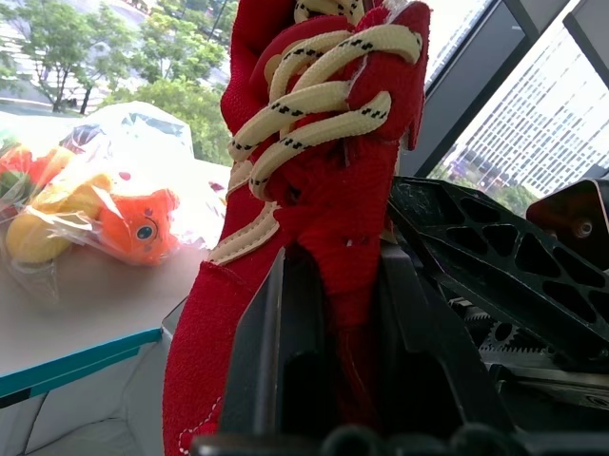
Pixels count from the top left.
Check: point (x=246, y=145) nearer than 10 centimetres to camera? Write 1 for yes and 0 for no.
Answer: 1
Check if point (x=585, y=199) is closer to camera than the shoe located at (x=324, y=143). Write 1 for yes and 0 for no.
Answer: 0
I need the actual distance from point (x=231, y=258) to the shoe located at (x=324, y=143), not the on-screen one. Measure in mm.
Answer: 45 millimetres or so.
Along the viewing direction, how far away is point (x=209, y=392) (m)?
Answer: Roughly 0.092 metres from the viewpoint.
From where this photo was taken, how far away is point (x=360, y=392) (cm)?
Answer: I'd estimate 6.7 centimetres.
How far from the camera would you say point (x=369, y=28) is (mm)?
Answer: Depth: 73 millimetres.
